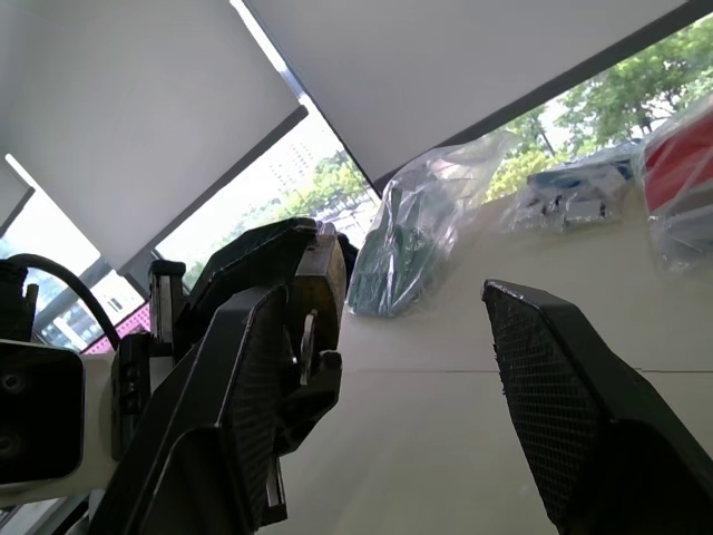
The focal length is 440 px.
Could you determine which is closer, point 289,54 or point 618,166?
point 618,166

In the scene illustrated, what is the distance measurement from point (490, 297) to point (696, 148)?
0.351 m

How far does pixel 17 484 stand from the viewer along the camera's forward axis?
5.25 inches

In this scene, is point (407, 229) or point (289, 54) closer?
point (407, 229)

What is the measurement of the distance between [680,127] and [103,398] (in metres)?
0.471

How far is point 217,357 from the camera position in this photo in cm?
6.7

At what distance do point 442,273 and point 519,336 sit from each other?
502mm

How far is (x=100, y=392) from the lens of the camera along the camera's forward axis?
157 mm

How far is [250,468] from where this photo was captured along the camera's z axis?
0.216ft

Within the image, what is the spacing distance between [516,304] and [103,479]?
0.149 meters

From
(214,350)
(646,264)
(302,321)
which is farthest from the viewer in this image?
(646,264)

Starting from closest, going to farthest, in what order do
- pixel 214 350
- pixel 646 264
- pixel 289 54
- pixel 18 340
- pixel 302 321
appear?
pixel 214 350 < pixel 302 321 < pixel 18 340 < pixel 646 264 < pixel 289 54

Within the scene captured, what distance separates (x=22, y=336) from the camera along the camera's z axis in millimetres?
156

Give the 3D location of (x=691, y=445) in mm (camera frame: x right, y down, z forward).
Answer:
(45, 23, 57)

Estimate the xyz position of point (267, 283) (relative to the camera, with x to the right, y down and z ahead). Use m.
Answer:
(-0.025, 0.005, 0.131)

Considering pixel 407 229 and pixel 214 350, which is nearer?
pixel 214 350

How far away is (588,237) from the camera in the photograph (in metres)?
0.439

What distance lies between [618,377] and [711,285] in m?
0.309

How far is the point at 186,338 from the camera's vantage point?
0.523ft

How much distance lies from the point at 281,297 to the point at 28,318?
0.119m

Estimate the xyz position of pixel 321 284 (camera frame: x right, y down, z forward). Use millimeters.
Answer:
(-7, 4, 110)

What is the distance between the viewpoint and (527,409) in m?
0.081

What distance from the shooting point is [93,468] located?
0.482 feet
